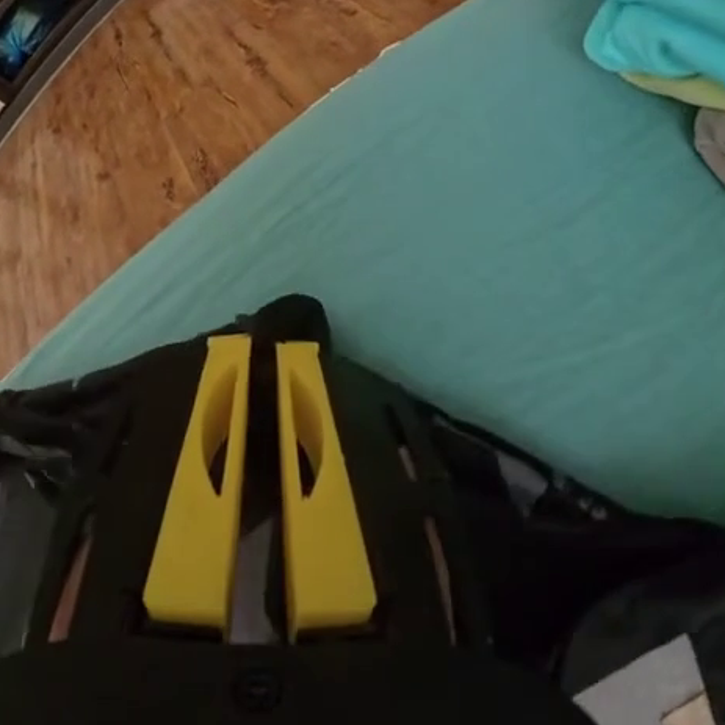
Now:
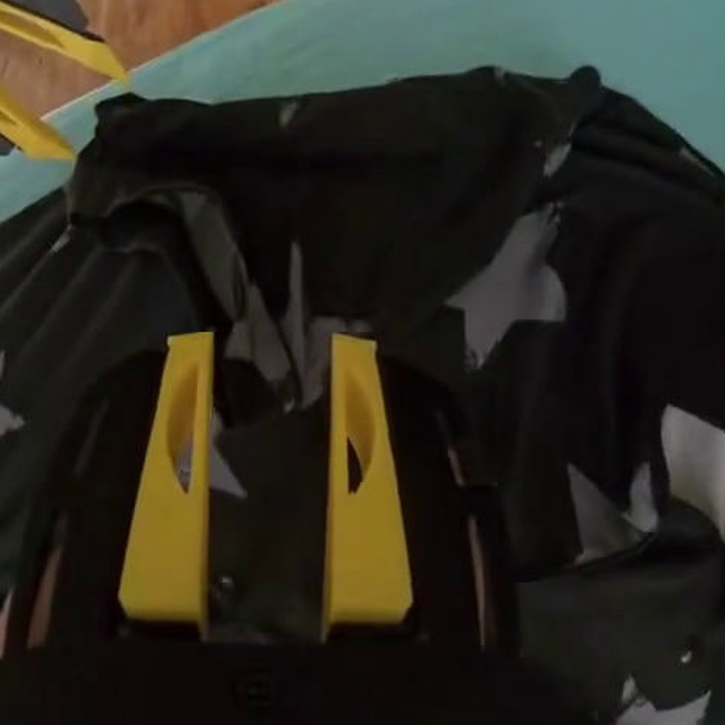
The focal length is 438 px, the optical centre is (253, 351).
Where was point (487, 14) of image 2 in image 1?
[224, 296]
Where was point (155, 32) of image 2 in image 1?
[89, 229]
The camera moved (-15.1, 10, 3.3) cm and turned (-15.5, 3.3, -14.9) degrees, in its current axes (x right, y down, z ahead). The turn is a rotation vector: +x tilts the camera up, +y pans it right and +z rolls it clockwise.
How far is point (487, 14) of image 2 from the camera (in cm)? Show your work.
Match in image 1: (224, 296)
Lens distortion: too large to triangulate
Estimated depth ~ 19.2 cm
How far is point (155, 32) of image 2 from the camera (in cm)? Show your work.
Match in image 1: (89, 229)
Lens distortion: too large to triangulate
Estimated depth ~ 116.0 cm
